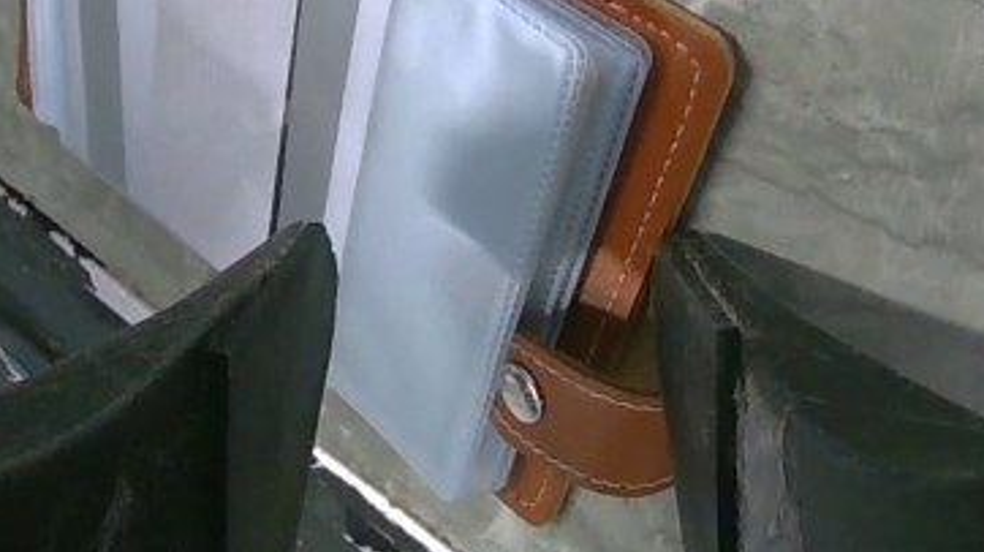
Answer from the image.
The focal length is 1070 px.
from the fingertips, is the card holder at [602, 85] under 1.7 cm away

No

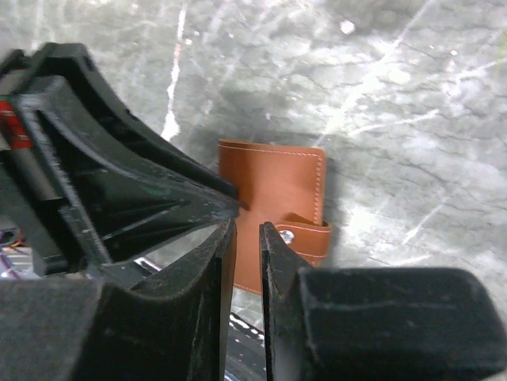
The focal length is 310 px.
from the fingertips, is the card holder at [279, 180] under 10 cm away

Yes

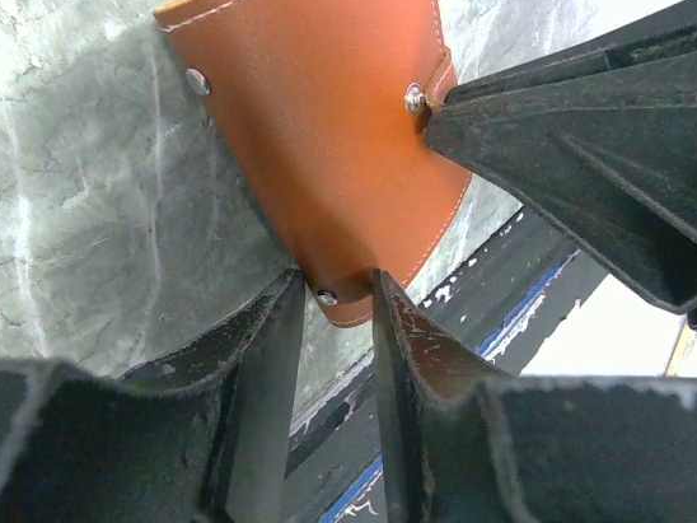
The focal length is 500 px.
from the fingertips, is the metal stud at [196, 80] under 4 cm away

No

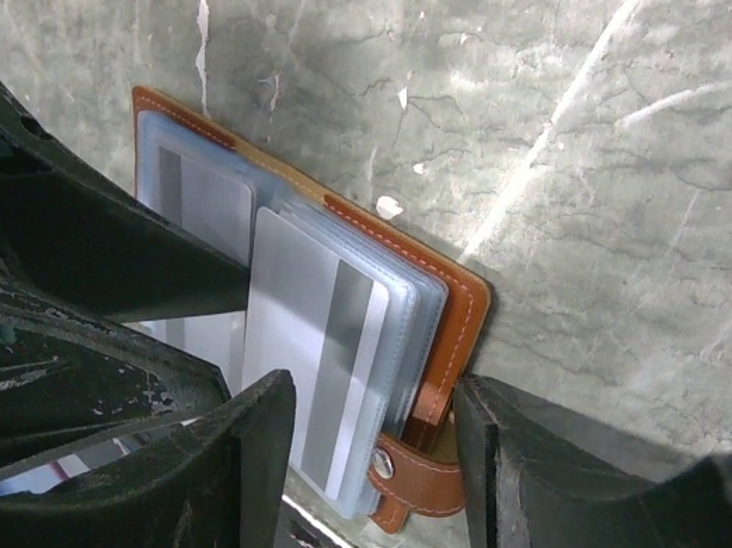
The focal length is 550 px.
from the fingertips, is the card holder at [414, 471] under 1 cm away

No

